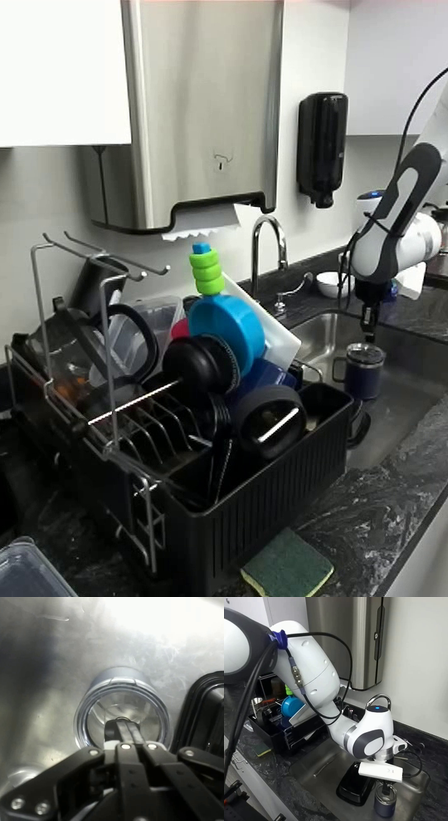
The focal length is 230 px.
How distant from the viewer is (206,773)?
11.7 centimetres

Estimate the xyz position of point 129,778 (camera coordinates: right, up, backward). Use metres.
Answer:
(0.007, -0.028, -0.094)

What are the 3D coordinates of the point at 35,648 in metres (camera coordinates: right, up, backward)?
(-0.097, 0.077, -0.280)

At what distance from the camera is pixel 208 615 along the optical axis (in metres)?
0.281

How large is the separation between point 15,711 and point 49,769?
0.687 feet

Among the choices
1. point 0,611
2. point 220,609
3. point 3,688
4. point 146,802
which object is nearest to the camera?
point 146,802

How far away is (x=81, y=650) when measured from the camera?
300mm

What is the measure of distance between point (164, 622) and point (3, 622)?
0.614 feet

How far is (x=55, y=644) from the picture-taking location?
295 millimetres

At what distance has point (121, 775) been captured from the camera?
96 mm

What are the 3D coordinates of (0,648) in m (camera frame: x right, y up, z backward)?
(-0.096, 0.053, -0.188)

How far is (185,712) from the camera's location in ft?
1.024

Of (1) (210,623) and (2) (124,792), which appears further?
(1) (210,623)

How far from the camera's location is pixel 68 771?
101 millimetres

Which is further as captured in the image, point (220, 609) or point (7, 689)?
point (220, 609)

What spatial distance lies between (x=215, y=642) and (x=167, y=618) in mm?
64

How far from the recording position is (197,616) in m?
0.282

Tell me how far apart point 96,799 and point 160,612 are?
240mm

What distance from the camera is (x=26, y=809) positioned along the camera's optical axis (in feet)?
0.259

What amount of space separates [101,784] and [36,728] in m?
0.234

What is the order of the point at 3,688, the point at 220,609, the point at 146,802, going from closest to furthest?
the point at 146,802 < the point at 3,688 < the point at 220,609

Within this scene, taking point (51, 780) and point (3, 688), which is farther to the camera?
point (3, 688)

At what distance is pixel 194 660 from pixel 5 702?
0.761ft
